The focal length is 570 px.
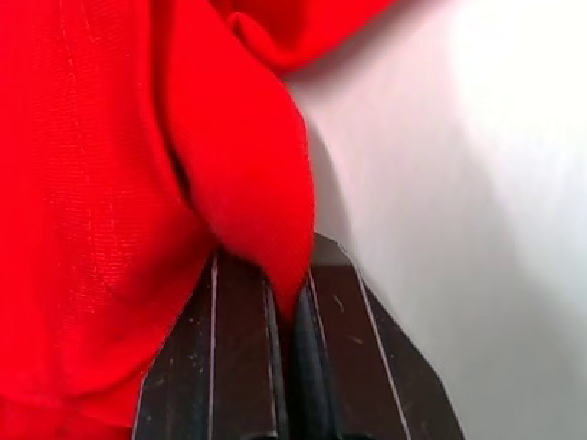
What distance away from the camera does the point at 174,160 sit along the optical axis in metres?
0.086

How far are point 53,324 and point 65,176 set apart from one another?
0.031m

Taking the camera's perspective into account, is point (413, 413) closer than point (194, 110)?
Yes

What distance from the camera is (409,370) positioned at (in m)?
0.066

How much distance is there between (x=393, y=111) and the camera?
96 millimetres

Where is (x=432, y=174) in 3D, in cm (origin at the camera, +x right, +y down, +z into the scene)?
(2.2, -0.7, 9.3)

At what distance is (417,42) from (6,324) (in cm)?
10.1

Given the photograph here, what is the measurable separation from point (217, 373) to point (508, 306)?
0.047 m

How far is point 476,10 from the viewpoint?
9.2 centimetres

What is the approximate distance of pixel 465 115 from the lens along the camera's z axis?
0.302 ft

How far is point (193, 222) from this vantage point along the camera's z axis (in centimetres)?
8.5

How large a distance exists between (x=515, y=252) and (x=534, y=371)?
17 millimetres

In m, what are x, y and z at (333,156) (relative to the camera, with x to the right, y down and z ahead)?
(0.007, -0.011, 0.099)

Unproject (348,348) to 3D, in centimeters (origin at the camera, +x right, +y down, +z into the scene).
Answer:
(0.6, 1.5, 6.6)

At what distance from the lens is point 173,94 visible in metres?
0.083

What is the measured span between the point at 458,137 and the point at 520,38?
0.70 inches

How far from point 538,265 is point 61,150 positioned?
80 mm

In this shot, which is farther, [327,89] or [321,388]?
[327,89]

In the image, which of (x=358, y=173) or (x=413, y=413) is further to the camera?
(x=358, y=173)

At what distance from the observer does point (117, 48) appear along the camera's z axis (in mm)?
87

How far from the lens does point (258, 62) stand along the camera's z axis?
9.0 centimetres
